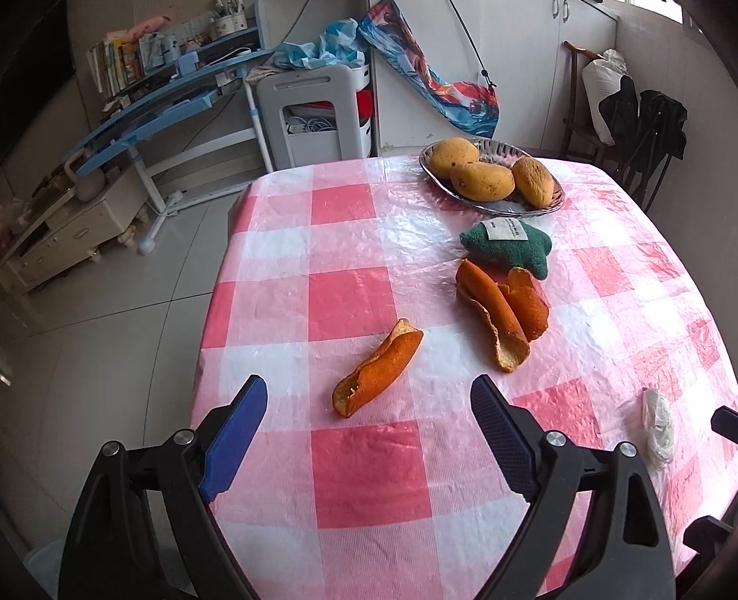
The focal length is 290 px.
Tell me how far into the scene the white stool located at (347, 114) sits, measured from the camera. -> 83.0 centimetres.
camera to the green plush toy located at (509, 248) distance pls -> 18.2 centimetres.
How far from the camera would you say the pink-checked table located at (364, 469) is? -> 12.5 centimetres.
